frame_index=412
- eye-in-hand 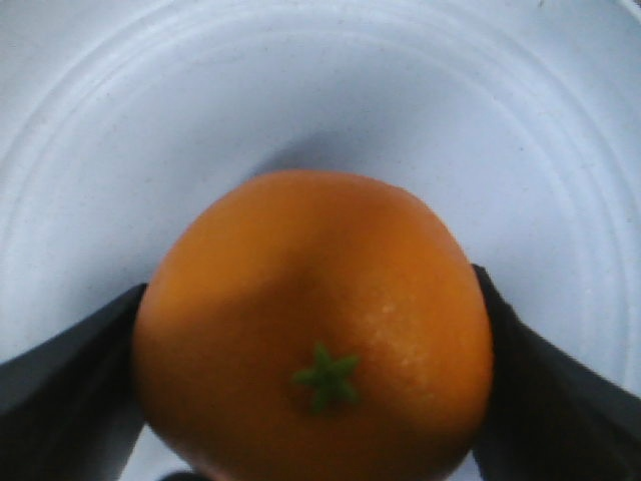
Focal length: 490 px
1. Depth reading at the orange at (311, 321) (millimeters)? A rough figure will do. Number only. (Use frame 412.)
81
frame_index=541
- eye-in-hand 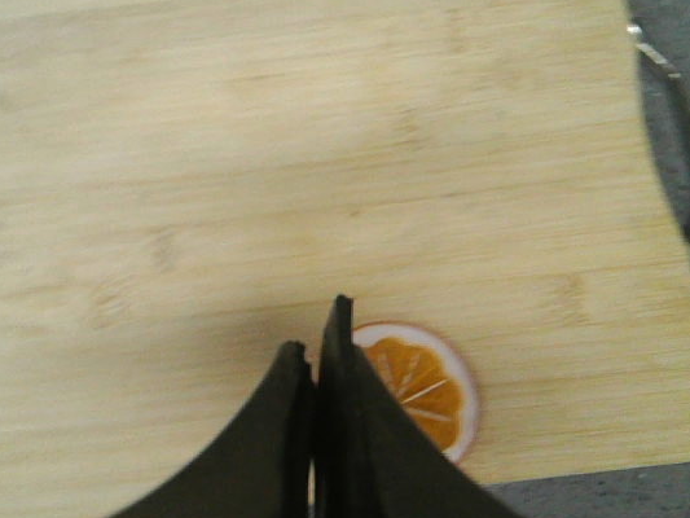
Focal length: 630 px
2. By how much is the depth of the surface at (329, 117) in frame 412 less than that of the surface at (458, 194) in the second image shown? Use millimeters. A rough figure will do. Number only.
98
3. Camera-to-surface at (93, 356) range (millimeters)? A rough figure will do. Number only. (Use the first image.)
84
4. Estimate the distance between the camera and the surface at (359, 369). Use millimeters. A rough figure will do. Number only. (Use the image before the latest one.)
79
